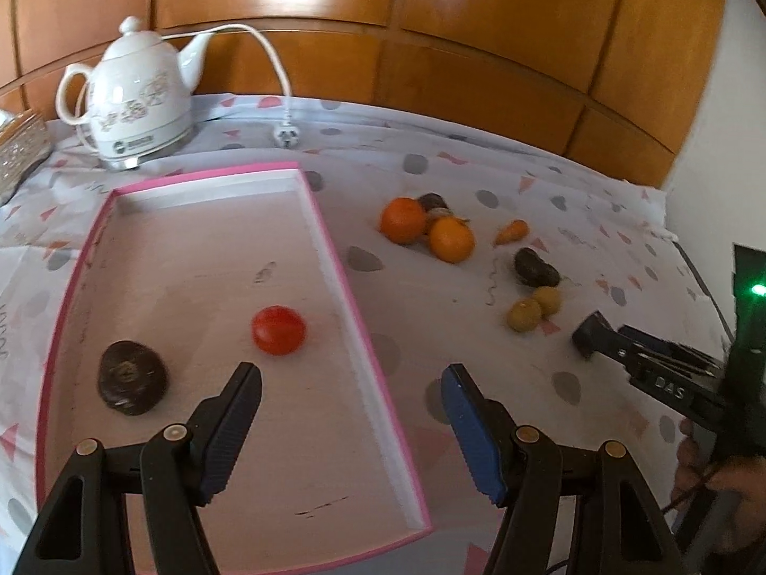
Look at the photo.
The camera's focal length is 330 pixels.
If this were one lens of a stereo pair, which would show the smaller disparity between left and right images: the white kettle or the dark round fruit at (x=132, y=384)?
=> the white kettle
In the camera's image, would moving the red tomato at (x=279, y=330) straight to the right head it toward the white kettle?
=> no
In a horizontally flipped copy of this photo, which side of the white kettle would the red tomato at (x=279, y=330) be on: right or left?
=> left
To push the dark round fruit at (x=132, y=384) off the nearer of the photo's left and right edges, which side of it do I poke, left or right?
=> right
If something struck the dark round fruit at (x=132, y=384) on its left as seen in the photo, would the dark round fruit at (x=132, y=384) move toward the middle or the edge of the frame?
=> the middle
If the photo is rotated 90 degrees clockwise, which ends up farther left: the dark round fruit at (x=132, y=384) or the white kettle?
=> the dark round fruit
